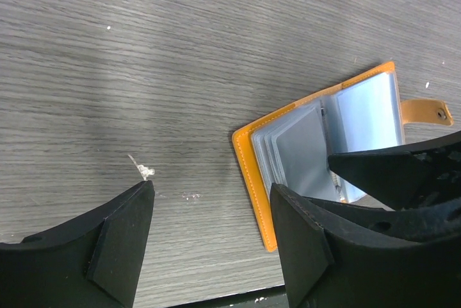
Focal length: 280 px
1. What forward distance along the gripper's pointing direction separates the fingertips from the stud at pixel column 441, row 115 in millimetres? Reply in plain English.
The approach-axis offset between the TCP and the stud at pixel column 441, row 115 is 82 mm.
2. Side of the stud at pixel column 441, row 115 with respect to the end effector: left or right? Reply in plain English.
Relative to the gripper, the stud at pixel column 441, row 115 is on the right.
